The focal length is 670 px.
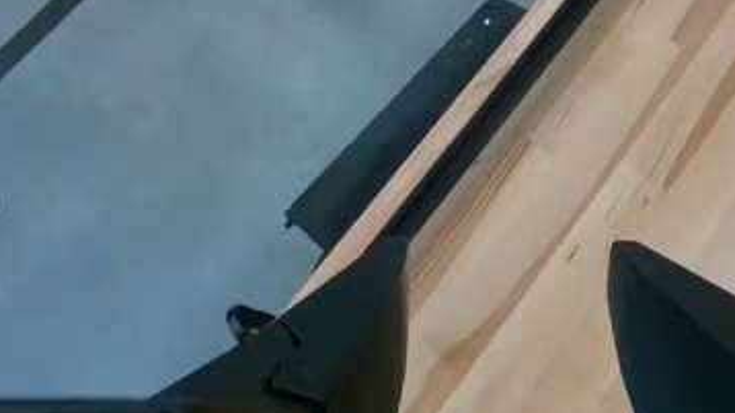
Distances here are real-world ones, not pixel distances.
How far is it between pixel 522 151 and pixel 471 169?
45 millimetres

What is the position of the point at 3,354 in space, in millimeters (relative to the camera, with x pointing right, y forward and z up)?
(-748, 1520, -303)

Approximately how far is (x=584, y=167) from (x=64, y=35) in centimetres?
156.9

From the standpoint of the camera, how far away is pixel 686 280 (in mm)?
85

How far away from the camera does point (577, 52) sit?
550mm

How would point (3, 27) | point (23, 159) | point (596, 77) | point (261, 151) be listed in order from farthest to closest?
1. point (3, 27)
2. point (23, 159)
3. point (261, 151)
4. point (596, 77)

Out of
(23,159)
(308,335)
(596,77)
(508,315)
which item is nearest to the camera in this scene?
(308,335)

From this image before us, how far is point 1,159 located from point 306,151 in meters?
0.72

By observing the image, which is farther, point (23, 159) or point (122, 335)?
point (23, 159)

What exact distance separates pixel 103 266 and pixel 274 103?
0.51m

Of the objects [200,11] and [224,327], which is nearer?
[224,327]

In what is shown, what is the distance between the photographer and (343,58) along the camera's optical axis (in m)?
1.57

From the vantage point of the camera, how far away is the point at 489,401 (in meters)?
0.49

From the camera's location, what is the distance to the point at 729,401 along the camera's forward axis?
2.64 inches

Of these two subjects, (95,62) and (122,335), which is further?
(95,62)

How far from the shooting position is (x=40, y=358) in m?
1.50

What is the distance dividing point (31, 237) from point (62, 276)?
125mm

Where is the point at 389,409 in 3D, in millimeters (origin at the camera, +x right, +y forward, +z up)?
(3, 89, -26)

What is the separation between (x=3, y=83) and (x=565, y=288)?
164.0cm

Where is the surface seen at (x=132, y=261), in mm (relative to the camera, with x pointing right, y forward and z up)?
(-497, 1524, -116)

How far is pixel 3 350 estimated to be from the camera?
1523mm

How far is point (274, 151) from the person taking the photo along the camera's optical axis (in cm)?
153.6

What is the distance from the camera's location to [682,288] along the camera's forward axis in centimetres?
8.3
